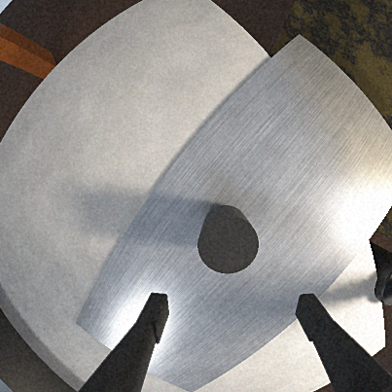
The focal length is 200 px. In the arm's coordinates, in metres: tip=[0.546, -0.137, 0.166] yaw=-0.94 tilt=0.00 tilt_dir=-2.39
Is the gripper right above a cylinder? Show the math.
Cylinder: pixel (226, 240)
Where the gripper would land: (227, 250)
Gap right in the image ≈ -0.001 m
Gap up in the image ≈ 0.009 m
Image right, in the arm's axes = (cos(yaw), sin(yaw)) = (cos(-0.94), sin(-0.94)) = (0.590, -0.808)
Image up, in the arm's axes = (-sin(yaw), cos(yaw)) = (0.808, 0.590)
Move = gap right × image right + gap up × image up = -0.001 × (0.590, -0.808) + 0.009 × (0.808, 0.590) = (0.007, 0.006) m
New position = tip + move = (0.546, -0.137) + (0.007, 0.006) = (0.553, -0.131) m
Distance to move = √(0.007² + 0.006²) = 0.009 m
Lined up (within 0.02 m)? 0.009 < 0.02, so yes
